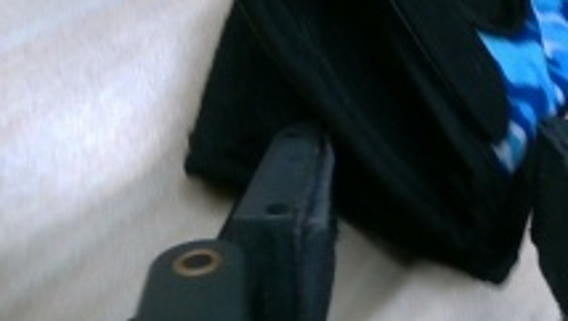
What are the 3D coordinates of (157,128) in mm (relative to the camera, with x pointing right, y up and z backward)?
(-22, 6, -109)

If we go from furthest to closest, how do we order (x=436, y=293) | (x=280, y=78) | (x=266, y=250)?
1. (x=436, y=293)
2. (x=280, y=78)
3. (x=266, y=250)

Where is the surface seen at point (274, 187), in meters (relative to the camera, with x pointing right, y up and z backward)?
(-0.001, -0.003, -0.075)

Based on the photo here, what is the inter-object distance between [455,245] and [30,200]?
74 millimetres

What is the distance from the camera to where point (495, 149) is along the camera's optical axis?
10.7 cm

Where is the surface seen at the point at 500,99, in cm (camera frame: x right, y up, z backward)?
(4.3, 1.2, -10.9)

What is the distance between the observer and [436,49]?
0.101m

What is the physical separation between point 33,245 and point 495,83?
8.5 cm

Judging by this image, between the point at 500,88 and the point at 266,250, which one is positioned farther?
the point at 500,88

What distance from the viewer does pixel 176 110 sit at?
11.1 cm

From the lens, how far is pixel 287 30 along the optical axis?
0.280 ft

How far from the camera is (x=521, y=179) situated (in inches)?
4.35

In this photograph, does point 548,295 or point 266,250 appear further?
point 548,295

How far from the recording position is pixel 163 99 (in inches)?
4.38

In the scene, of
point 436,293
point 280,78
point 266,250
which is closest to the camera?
point 266,250

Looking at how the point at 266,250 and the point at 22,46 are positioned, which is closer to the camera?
the point at 266,250

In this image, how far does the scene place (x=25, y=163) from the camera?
3.97 inches

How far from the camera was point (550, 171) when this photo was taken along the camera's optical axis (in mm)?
83

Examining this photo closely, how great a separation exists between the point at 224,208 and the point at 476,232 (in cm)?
4.8

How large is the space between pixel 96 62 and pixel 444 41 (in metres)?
0.063

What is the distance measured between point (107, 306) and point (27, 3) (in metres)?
0.055

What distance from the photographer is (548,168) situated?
85 millimetres

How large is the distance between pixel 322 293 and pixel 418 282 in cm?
4.4
